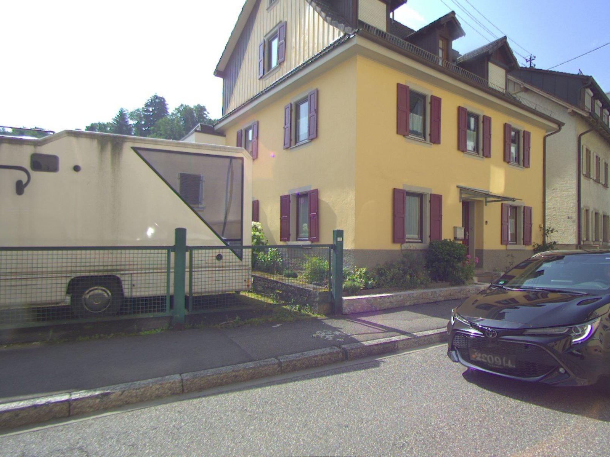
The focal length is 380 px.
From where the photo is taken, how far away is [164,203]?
7049mm

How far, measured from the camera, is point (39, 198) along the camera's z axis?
632 centimetres

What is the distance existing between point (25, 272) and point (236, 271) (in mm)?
3399

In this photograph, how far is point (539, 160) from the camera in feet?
46.8

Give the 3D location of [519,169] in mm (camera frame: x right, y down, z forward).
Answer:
(7840, -2080, 13352)

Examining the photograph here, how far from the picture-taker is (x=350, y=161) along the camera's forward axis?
894 centimetres

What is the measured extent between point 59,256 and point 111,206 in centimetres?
111

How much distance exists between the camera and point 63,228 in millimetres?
6481

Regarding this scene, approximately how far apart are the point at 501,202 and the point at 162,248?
10.9m

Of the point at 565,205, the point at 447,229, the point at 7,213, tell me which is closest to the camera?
the point at 7,213

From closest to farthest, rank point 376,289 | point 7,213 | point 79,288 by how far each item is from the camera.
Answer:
point 7,213 → point 79,288 → point 376,289

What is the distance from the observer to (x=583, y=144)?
57.3 feet

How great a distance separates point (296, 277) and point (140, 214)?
3.51 metres

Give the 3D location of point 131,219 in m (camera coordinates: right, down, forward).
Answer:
(-3.09, -0.15, 6.89)

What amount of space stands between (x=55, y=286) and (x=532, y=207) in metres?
14.9

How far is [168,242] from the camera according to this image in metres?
7.11

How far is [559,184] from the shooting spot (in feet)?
53.7

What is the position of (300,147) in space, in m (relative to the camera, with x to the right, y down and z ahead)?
(-0.12, -2.23, 10.86)

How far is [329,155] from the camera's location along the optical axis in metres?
9.66

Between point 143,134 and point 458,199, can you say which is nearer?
point 143,134

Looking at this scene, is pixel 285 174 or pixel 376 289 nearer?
pixel 376 289

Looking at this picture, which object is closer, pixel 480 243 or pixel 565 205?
pixel 480 243

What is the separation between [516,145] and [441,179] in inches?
187
